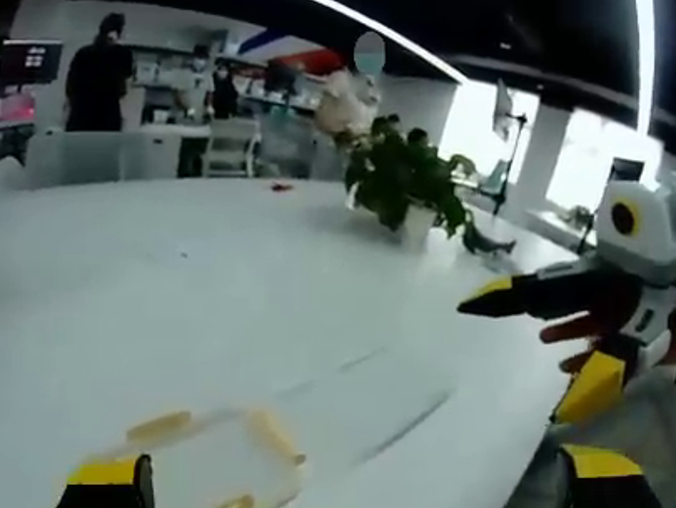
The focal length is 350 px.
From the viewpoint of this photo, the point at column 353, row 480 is 26.0 centimetres away.
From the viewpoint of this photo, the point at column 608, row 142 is 416.6 centimetres away.
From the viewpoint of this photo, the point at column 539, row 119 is 490.6 centimetres away.
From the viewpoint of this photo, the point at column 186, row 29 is 400.3 centimetres away.
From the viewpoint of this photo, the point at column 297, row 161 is 303.1 centimetres away.
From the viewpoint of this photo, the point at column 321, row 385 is 37.2 centimetres away.
